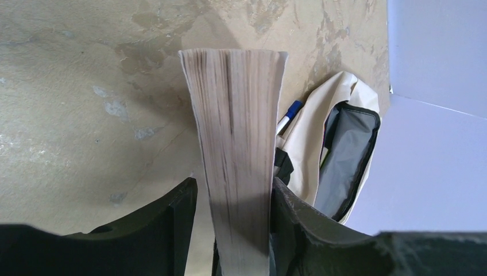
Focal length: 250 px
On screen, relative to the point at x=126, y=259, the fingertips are higher.
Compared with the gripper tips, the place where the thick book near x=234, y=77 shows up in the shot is higher.
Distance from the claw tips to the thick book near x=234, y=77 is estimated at 68 mm.
